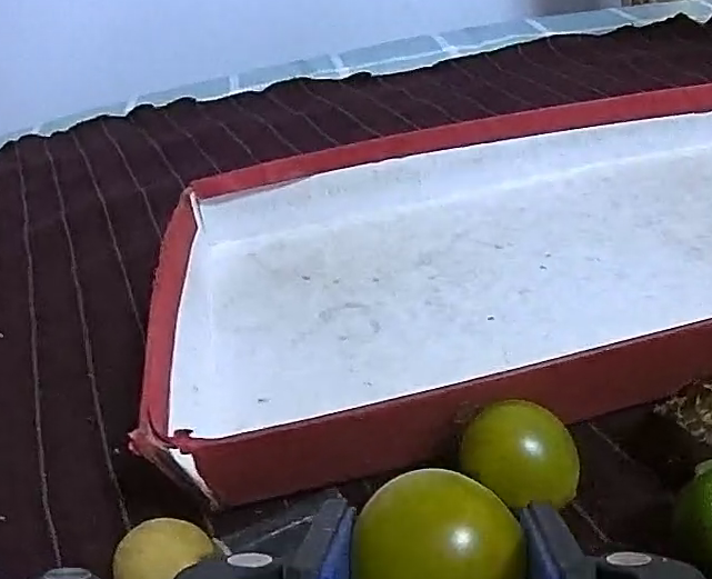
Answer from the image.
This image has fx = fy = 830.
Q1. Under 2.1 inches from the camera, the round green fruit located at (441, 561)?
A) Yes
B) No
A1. B

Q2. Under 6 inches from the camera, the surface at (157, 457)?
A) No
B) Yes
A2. A

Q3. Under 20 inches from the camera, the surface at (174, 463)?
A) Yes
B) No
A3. A

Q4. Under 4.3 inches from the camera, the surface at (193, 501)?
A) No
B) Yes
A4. A

